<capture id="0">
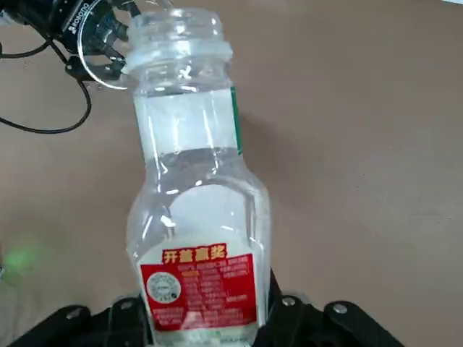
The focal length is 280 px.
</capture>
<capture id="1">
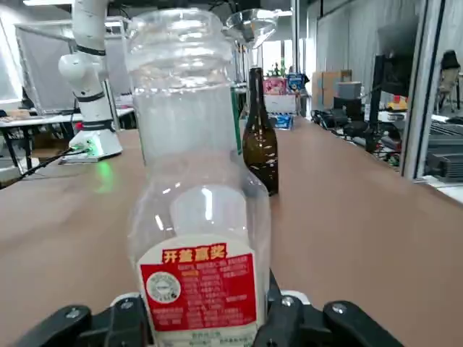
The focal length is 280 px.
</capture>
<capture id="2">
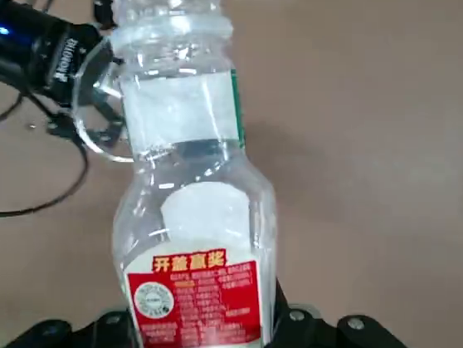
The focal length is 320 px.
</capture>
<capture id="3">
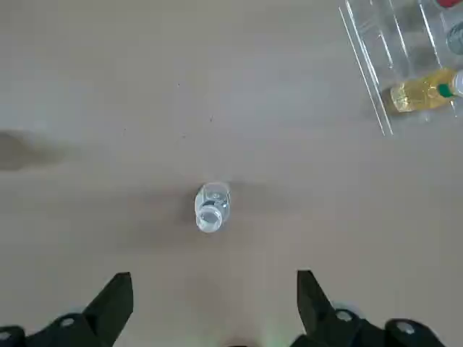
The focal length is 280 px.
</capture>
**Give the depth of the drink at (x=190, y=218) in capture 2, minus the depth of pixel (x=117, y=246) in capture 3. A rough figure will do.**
-22 inches.

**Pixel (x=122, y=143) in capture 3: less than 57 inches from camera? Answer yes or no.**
Yes.

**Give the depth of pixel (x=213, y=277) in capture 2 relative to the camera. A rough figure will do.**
4 inches.

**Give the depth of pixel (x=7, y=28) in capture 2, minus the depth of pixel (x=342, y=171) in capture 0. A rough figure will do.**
-12 inches.

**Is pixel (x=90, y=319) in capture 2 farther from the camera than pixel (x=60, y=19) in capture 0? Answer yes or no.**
Yes.

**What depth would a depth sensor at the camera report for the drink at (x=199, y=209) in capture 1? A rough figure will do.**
4 inches.

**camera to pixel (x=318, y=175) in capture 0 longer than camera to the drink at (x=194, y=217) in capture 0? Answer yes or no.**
Yes.

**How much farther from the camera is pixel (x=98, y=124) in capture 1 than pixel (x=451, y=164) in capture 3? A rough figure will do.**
19 inches.

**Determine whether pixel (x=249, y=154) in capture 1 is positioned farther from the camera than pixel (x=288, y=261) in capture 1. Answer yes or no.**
Yes.

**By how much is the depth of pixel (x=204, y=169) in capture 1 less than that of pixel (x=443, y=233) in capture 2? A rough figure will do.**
18 inches.

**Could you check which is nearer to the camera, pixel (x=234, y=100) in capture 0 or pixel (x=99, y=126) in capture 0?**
Pixel (x=234, y=100) in capture 0.

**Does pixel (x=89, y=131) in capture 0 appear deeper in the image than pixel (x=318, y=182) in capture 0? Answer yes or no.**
Yes.

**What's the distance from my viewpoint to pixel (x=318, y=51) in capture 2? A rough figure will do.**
24 inches.

